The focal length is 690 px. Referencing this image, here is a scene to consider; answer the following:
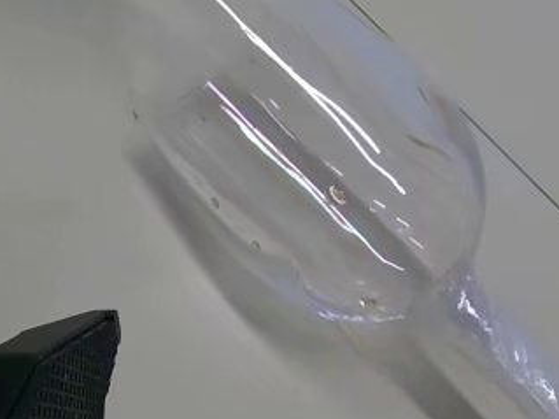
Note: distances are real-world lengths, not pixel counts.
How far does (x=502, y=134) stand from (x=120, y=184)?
0.616 ft

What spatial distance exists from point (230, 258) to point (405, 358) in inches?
2.37

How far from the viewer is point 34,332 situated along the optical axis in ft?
0.28

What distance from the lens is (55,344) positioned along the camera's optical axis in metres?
0.08

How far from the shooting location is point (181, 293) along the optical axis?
19.1cm

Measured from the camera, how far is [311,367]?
189 millimetres

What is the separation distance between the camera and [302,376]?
0.19 m

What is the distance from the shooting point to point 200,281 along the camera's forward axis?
195 millimetres

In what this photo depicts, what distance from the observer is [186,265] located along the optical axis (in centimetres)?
19.7

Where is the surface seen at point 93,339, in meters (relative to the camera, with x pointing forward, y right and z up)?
(0.090, -0.025, -0.017)

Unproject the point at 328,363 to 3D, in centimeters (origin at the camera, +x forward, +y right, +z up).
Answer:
(19.2, 1.4, -4.5)

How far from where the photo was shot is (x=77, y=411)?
82 mm

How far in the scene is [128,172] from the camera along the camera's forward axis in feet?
0.69

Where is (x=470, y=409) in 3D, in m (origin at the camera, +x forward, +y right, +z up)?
(0.197, 0.057, -0.060)
